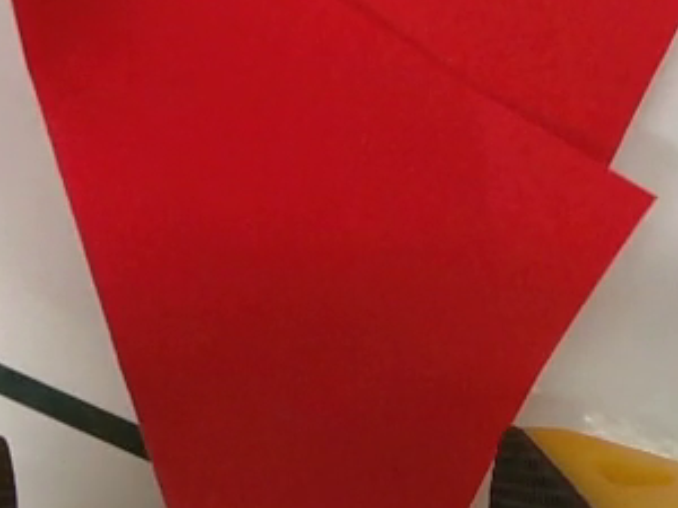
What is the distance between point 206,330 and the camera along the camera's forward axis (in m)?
0.12

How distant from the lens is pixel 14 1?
12.8 centimetres

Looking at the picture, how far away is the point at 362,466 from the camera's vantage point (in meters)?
0.12

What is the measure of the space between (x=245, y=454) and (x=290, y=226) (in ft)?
0.10

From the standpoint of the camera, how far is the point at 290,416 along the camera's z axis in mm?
124

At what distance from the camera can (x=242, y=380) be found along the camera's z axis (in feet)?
0.41

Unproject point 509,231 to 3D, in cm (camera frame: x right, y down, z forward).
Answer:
(2.3, -0.3, 12.5)

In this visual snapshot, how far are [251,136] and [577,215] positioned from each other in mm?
46

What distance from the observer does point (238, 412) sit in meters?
0.12

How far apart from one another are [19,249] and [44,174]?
12 mm

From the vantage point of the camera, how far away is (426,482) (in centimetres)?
12.4

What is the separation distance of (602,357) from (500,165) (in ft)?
0.10

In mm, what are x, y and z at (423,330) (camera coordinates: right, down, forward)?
(11, 10, 125)

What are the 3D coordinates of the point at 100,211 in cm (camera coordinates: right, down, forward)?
(-3.5, -0.6, 12.7)

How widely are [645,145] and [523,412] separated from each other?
41 millimetres

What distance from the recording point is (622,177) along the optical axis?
12.7 cm

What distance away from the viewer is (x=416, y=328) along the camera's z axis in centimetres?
12.5

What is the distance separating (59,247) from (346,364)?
0.146ft
